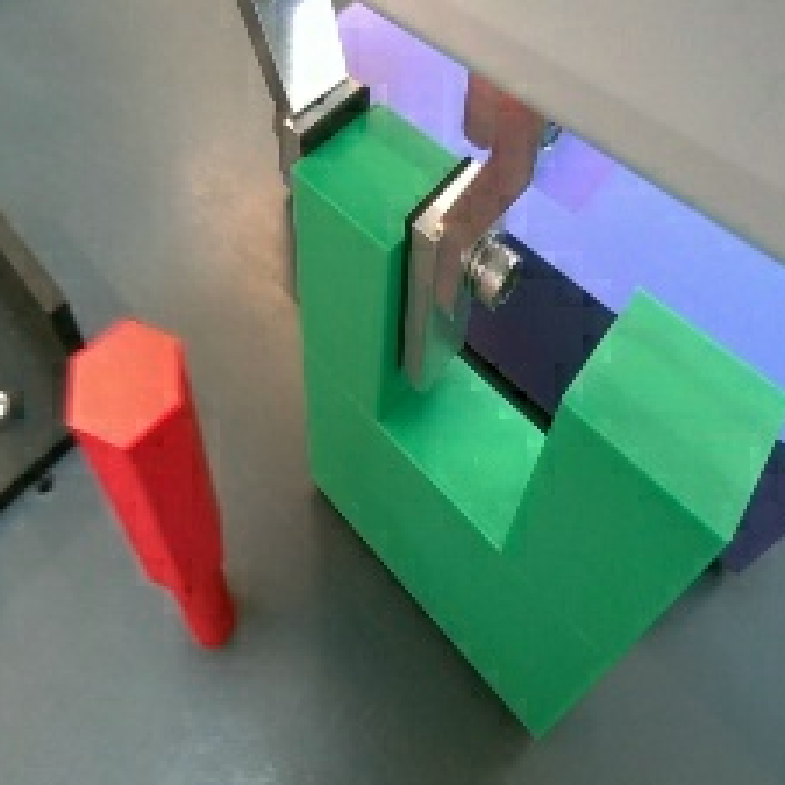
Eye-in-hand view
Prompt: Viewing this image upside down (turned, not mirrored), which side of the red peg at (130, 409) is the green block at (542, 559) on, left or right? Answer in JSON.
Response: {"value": "left"}

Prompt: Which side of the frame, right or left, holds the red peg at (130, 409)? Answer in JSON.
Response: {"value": "left"}

